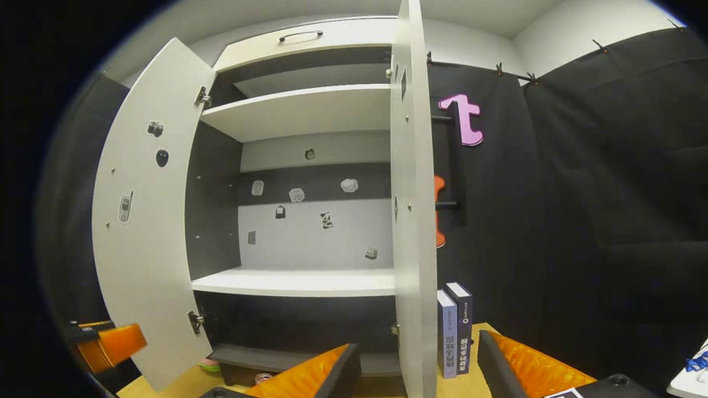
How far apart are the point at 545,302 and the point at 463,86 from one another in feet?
4.100

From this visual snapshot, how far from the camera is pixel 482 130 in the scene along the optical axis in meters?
0.993

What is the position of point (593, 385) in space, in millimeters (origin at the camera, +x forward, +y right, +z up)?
(32, 80, -73)

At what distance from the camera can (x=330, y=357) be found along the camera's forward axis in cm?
11.5

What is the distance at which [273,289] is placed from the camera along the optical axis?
46.2cm

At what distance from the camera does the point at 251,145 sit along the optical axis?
0.822 m

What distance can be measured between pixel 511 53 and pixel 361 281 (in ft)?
5.340

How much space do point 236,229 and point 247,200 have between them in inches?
4.34

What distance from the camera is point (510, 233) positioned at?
90.2 cm

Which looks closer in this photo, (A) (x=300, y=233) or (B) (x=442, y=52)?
(A) (x=300, y=233)

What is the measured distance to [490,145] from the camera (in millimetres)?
977

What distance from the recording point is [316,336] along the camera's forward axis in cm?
63.2

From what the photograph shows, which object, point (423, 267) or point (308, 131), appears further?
point (308, 131)

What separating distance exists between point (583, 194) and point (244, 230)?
4.156ft

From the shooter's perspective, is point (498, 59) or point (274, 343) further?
point (498, 59)

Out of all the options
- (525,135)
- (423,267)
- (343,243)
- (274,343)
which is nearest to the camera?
(423,267)

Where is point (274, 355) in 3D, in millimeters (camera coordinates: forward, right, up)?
(513, -234, -434)

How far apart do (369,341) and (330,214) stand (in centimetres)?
44.2

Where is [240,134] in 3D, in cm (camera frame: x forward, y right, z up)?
(73.9, -37.4, 24.1)

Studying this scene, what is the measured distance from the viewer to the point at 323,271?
650 mm

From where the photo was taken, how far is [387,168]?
779mm

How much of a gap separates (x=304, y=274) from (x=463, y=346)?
0.481m

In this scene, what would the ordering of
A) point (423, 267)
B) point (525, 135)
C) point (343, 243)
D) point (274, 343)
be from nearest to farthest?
1. point (423, 267)
2. point (274, 343)
3. point (343, 243)
4. point (525, 135)
